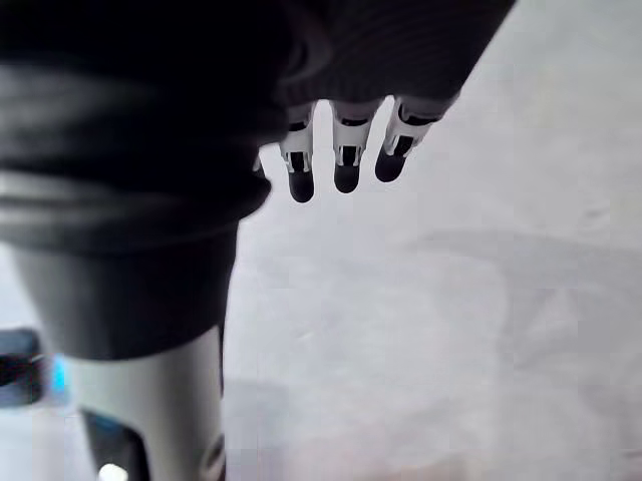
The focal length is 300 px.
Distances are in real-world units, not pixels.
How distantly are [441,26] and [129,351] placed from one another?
9.3 cm

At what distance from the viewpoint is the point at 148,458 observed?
0.066m

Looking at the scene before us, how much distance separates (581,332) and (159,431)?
533mm

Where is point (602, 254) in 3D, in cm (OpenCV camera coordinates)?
(40.3, 0.2, 41.6)

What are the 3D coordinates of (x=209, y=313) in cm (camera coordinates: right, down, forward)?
(-2.2, 1.3, 6.7)

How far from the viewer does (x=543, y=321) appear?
0.411m

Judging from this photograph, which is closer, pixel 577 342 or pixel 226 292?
pixel 226 292

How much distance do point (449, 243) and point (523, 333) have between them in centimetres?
15.2

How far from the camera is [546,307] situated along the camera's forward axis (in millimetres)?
412

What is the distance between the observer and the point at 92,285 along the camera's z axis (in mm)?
54

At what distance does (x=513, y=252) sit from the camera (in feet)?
1.373

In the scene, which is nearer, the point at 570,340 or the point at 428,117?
the point at 428,117

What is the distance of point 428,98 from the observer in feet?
0.289

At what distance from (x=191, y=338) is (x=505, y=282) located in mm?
455

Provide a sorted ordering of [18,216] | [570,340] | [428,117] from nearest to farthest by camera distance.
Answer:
[18,216] < [428,117] < [570,340]

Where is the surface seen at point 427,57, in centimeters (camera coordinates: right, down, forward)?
(2.8, -4.7, 7.2)

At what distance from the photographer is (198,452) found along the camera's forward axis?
0.072 m

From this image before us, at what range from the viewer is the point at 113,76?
1.73 inches

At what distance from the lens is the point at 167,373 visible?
0.209 feet

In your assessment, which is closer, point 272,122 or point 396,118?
point 272,122

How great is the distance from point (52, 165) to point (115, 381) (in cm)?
4.1

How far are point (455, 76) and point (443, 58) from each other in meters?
0.010

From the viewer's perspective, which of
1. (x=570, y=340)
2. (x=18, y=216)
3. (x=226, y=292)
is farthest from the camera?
(x=570, y=340)
